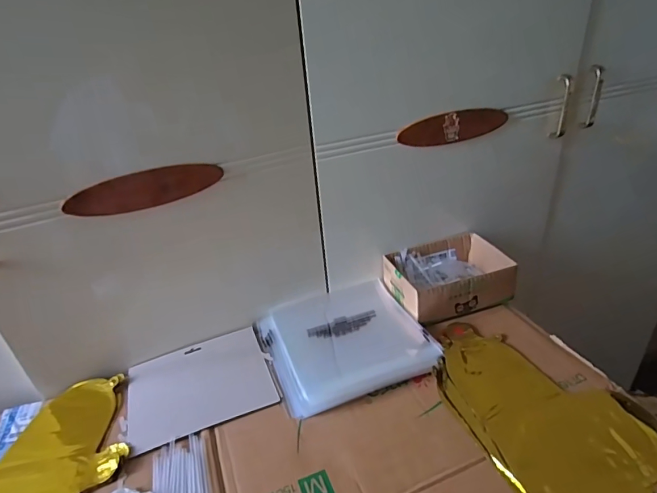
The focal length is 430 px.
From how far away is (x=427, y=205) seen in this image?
936 mm

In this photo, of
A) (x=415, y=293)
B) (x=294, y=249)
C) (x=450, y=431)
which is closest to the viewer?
(x=450, y=431)

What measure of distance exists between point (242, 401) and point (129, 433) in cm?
14.8

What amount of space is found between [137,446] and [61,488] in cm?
8.6

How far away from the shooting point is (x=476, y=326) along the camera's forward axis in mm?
697

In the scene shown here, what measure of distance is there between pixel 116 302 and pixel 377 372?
0.399 m

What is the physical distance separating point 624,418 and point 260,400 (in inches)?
18.11

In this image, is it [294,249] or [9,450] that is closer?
[9,450]

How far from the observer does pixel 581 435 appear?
51.3 cm

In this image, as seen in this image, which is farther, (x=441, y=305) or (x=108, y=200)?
(x=441, y=305)

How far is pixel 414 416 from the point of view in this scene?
1.795ft

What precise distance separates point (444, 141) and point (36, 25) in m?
0.607

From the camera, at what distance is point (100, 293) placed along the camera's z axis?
0.634 metres

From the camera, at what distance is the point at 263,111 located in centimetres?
78.2

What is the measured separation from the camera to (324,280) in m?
0.753

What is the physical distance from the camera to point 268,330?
696 mm

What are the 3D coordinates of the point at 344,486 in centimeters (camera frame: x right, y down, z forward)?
(1.8, 26.6, 48.0)

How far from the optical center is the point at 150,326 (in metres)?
0.677

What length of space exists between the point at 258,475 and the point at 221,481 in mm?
43

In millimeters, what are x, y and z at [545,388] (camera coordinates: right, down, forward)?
(285, 186, 569)

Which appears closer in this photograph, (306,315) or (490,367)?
(490,367)

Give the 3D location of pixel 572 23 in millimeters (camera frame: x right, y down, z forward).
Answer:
(400, -365, 709)

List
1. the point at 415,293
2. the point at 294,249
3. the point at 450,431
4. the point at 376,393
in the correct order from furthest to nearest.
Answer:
the point at 294,249, the point at 415,293, the point at 376,393, the point at 450,431
